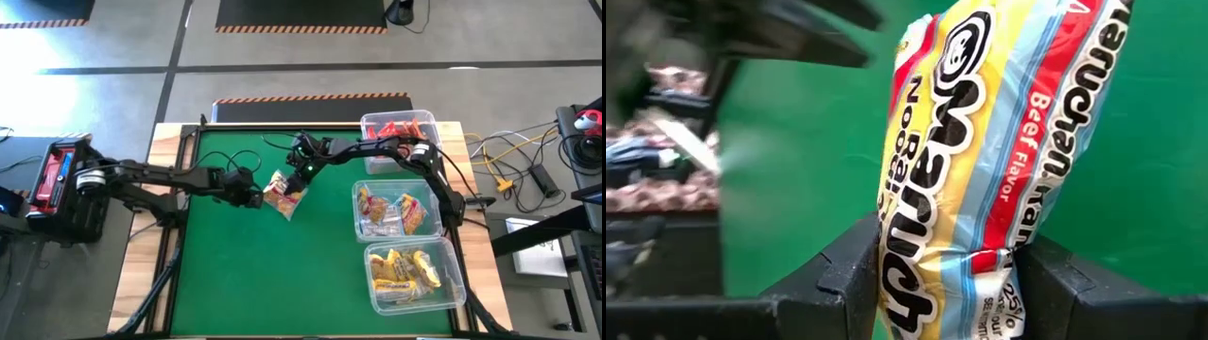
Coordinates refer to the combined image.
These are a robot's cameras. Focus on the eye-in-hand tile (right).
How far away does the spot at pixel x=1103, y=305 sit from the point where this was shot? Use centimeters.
~5.2 cm

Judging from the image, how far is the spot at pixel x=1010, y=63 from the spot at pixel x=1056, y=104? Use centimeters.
~1.3 cm

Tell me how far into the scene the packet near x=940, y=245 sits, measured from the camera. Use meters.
~0.074 m

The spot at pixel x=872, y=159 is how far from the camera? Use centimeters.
~21.9 cm

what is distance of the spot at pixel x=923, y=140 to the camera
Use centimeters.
~7.9 cm

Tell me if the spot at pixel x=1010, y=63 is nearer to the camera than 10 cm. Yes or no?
yes

